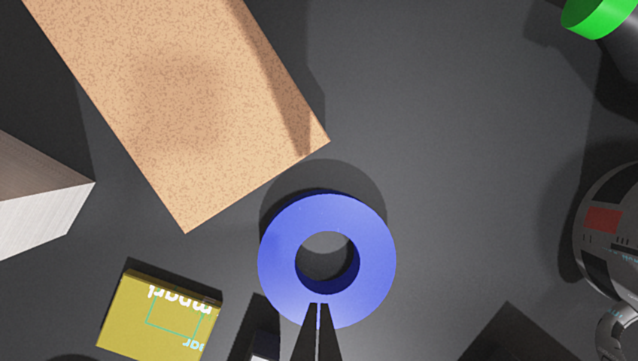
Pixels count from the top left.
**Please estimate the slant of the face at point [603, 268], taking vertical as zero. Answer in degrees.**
3

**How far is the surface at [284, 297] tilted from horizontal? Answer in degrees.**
0

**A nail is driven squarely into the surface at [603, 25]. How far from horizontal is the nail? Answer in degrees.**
27

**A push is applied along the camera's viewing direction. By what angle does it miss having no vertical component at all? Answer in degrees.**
83

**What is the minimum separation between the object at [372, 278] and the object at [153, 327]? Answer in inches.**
1.0

